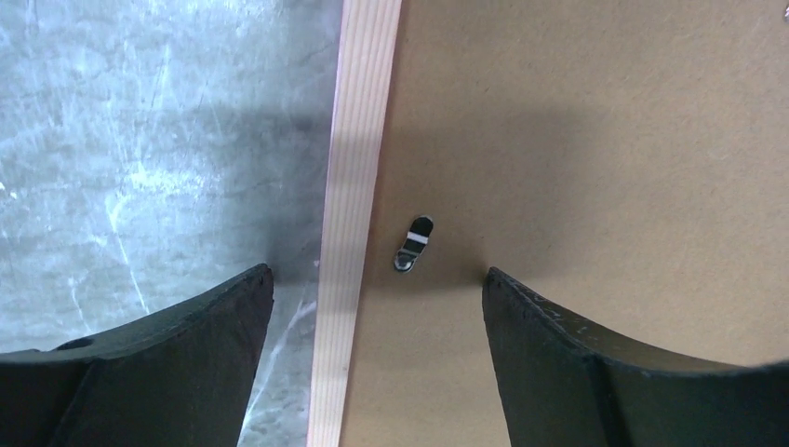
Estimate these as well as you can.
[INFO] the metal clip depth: 0.15 m
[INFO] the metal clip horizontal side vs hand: Right
